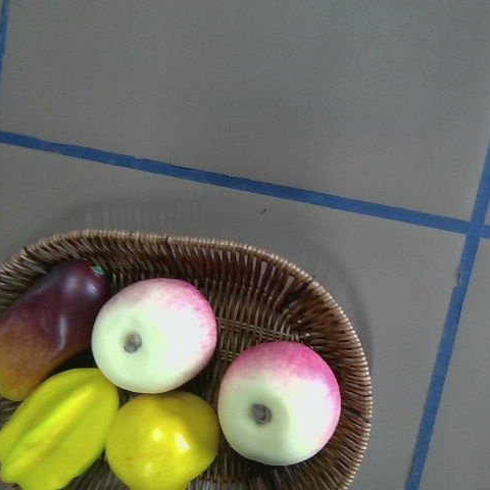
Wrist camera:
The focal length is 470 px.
**Does the pink-white apple at (279, 402) measure less than 10 cm from side to side?**
yes

**Tell me how far into the scene the pink-white apple at (279, 402) sits, measured from the camera. Use cm. Leave out the unit.**
27.0

